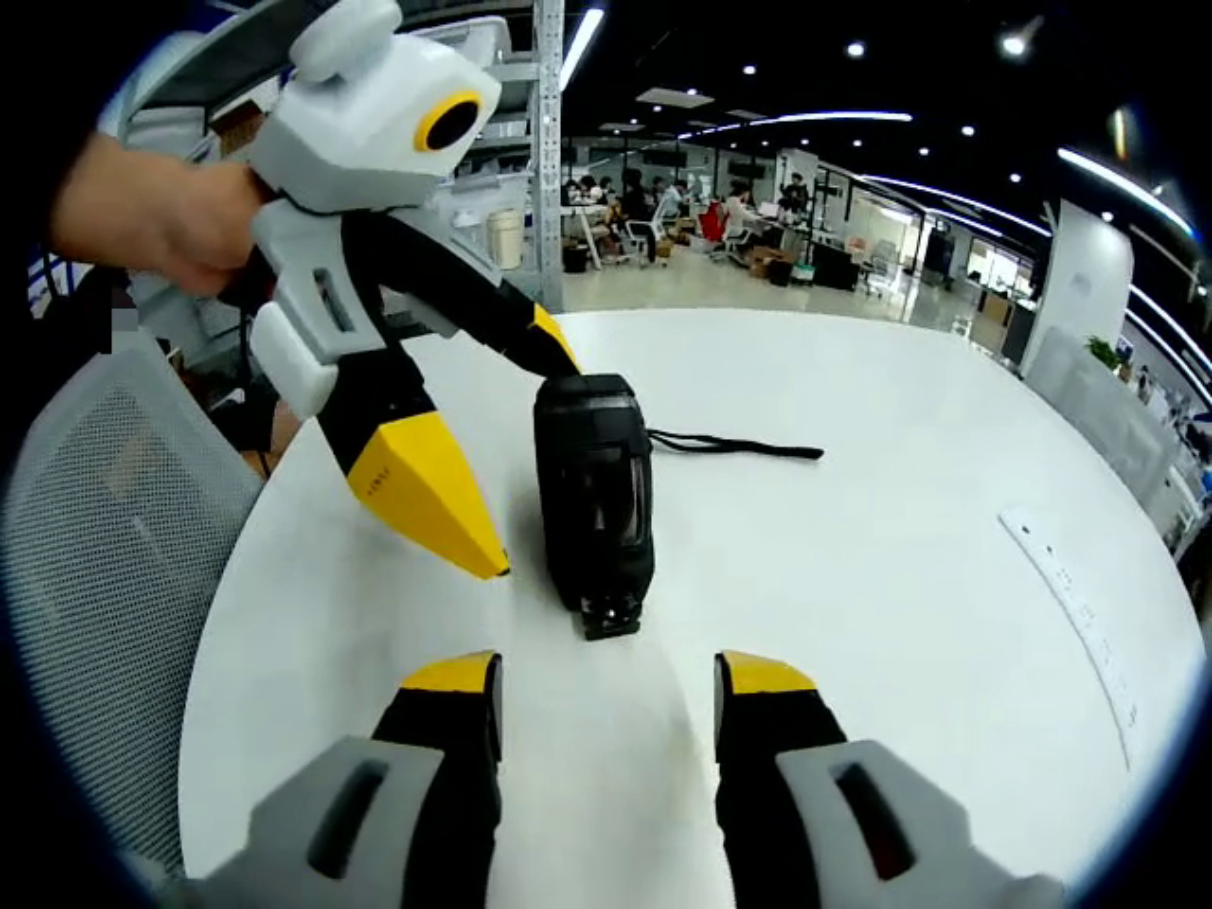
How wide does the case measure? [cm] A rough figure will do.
4
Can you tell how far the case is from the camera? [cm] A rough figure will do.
14
